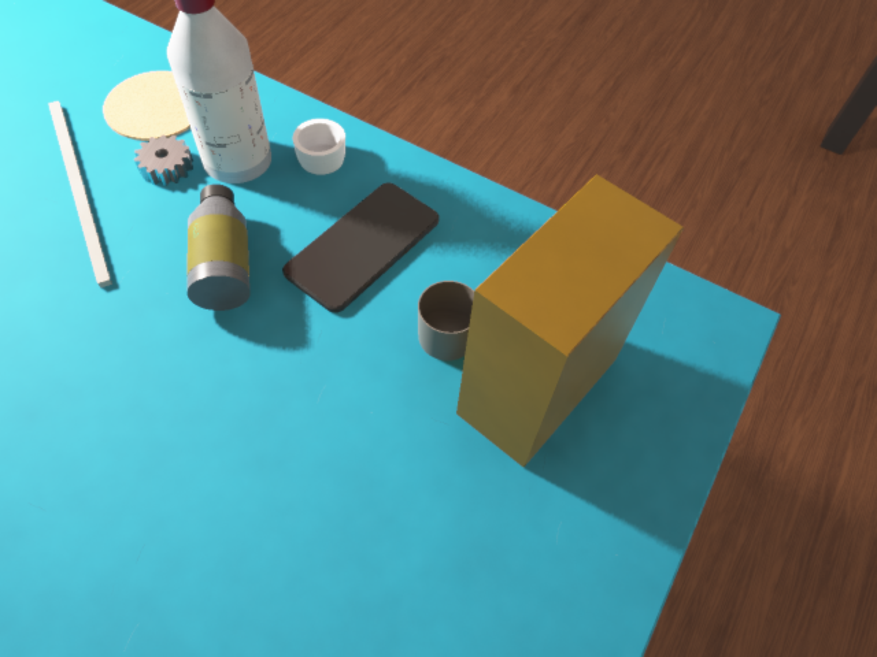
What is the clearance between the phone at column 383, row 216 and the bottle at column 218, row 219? 0.029 m.
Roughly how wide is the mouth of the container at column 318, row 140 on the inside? 0.040 m.
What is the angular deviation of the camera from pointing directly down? 32°.
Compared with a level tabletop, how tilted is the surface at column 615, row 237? 0°.
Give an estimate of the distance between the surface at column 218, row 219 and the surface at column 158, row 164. 0.125 m.
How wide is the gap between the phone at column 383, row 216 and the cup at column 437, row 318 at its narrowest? 0.059 m.
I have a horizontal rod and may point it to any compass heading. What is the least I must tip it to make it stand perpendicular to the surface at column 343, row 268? 90°.
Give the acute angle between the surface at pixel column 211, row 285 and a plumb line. 0°.
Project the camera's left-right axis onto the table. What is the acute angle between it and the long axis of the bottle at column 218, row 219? 80°.
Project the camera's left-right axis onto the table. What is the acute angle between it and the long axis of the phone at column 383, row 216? 51°.
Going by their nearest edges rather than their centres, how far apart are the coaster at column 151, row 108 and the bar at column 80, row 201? 0.037 m.
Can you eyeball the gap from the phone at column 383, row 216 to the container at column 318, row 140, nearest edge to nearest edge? 0.048 m.
